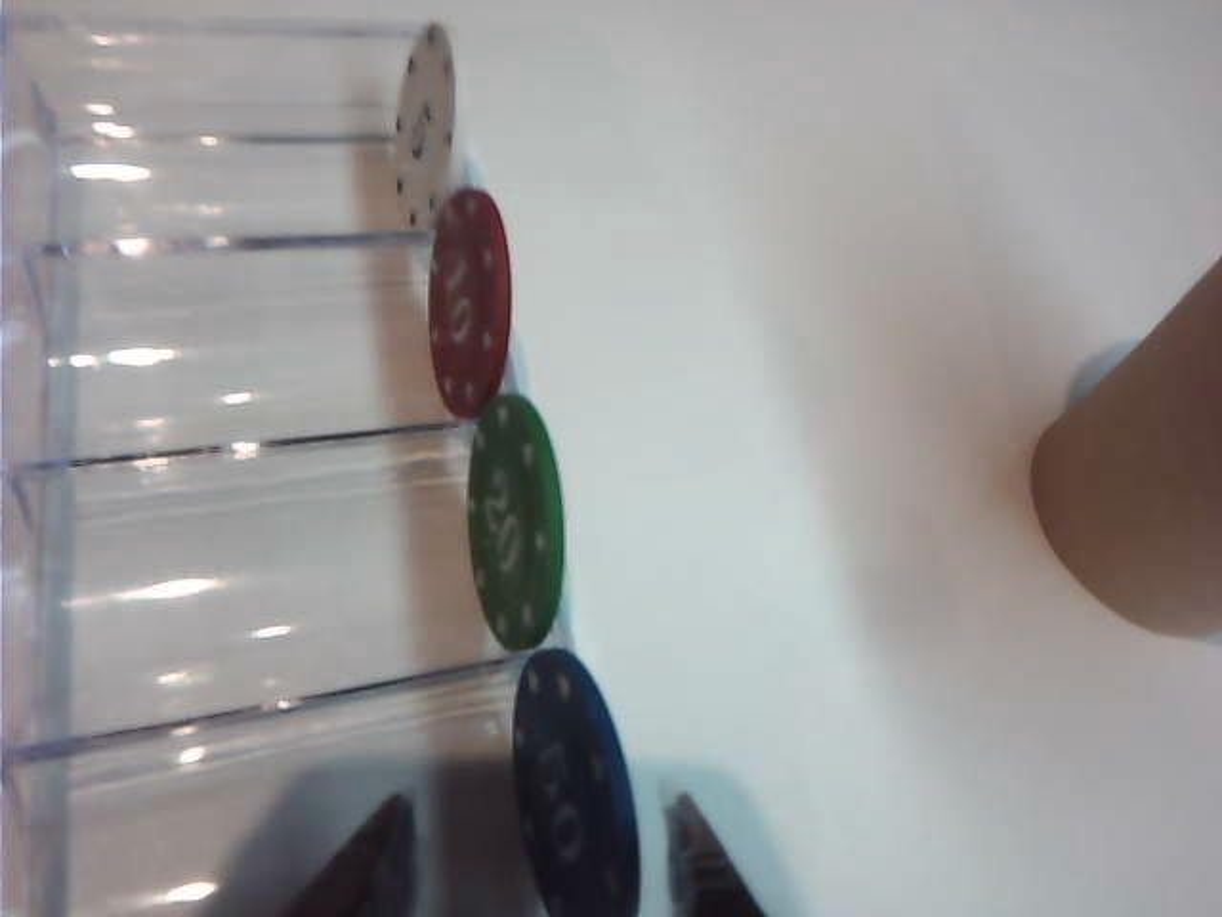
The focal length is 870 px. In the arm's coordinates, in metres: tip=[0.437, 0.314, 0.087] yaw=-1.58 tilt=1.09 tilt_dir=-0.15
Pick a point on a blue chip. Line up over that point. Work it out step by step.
Blue chip: at (571, 784)
Going straight down, the gripper lands at: (497, 826)
Offset right in the image: about 0.006 m
Offset up in the image: about 0.003 m
Image right, in the arm's axes = (cos(yaw), sin(yaw)) = (cos(-1.58), sin(-1.58)) = (-0.009, -1.000)
Image up, in the arm's axes = (-sin(yaw), cos(yaw)) = (1.000, -0.009)
Move = offset right * image right + offset up * image up = 0.006 * (-0.009, -1.000) + 0.003 * (1.000, -0.009) = (0.003, -0.006) m
New position = tip + move = (0.437, 0.314) + (0.003, -0.006) = (0.440, 0.308) m
Distance to move = sqrt(0.003^2 + (-0.006)^2) = 0.007 m
Lined up before the move (within 0.02 m)? 0.007 < 0.02, so yes
